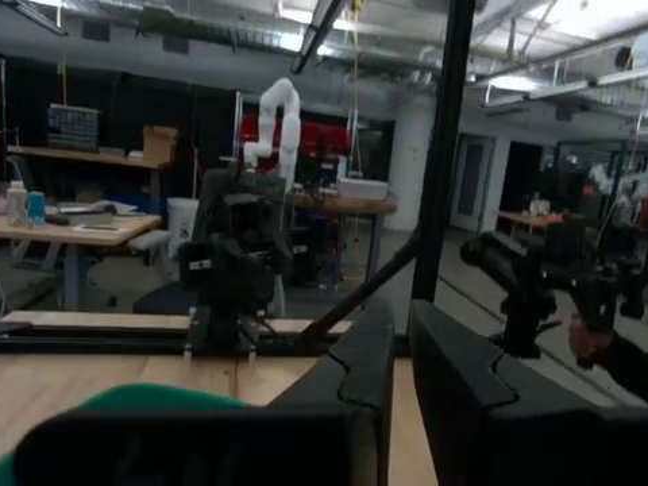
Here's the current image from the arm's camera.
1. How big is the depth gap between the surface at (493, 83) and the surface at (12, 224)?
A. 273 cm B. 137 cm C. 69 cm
A
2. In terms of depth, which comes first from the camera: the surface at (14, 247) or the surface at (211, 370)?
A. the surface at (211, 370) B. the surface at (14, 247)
A
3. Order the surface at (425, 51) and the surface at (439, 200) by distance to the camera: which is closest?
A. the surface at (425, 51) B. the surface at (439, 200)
B
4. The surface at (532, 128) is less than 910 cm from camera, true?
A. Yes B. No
A
